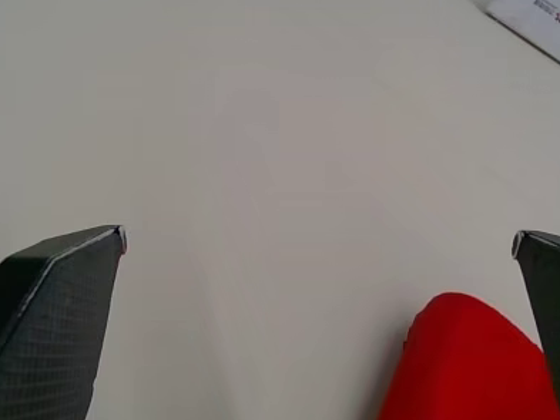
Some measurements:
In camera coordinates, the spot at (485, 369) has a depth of 0.188 m.
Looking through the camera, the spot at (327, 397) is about 0.169 m away.
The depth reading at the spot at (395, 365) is 0.191 m.
